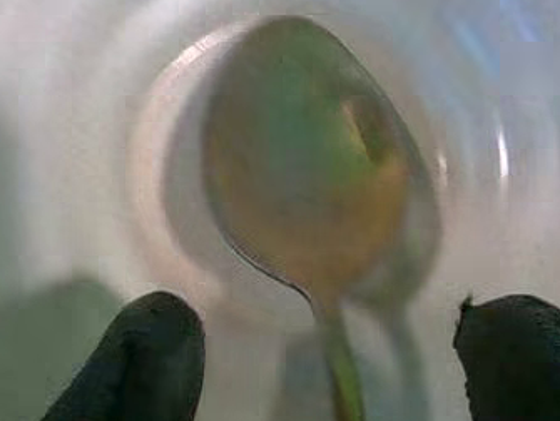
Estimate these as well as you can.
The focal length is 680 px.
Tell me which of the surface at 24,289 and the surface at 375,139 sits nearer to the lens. The surface at 24,289.
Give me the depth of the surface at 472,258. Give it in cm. 14.2 centimetres.
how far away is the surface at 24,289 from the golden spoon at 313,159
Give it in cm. 6.0 centimetres.
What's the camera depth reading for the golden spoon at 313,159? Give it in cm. 13.8 centimetres.
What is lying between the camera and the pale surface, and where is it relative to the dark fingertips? A spoon is in front of the pale surface, with its handle running down between the two dark fingertips.
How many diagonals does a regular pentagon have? A regular pentagon has five diagonals.
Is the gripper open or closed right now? The gripper is open, with a wide gap between its two dark fingertips.
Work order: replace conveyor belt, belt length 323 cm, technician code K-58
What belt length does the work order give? 323 cm
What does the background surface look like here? It is a pale, whitish surface with curved, shiny reflections and soft shadows.
